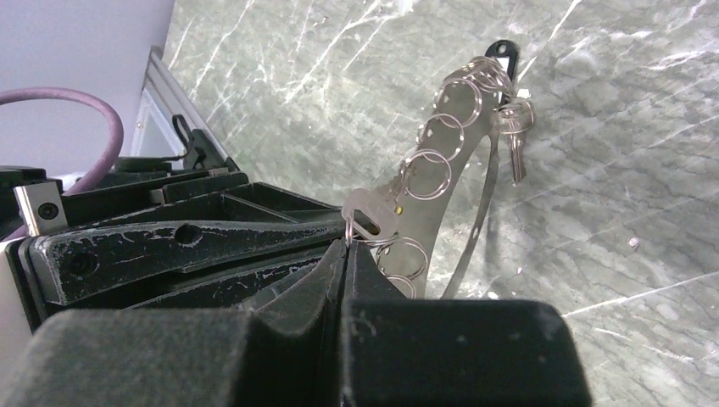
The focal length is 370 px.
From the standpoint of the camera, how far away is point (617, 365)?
22.0cm

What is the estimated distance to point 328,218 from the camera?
0.169 metres

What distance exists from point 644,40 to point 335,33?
9.45 inches

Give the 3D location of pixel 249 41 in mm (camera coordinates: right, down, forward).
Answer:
(-136, -186, 427)

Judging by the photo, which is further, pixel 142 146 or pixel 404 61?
pixel 142 146

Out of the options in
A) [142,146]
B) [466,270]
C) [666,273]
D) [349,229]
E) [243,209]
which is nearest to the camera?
[349,229]

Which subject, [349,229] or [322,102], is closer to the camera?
[349,229]

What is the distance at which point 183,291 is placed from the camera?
138mm

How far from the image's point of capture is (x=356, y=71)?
1.079 ft

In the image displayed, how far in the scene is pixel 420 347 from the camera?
0.102ft

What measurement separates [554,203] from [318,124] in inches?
8.95

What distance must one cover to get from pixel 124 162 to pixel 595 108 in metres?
0.416

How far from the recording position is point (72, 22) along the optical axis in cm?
50.4

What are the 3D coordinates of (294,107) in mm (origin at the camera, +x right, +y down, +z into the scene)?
(-75, -99, 387)

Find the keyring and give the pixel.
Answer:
(447, 180)

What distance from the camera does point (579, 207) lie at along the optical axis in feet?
0.740

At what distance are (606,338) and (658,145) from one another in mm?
117

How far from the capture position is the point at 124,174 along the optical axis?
36.7 cm
